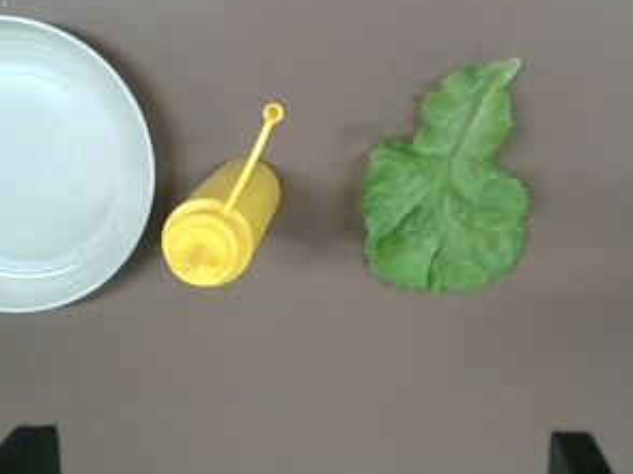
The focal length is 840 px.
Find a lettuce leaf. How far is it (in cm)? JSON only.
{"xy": [444, 214], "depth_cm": 55.8}
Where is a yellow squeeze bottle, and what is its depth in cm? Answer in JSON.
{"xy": [216, 229], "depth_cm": 41.8}
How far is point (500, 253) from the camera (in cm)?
56.5
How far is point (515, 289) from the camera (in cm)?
58.0
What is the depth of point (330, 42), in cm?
55.5
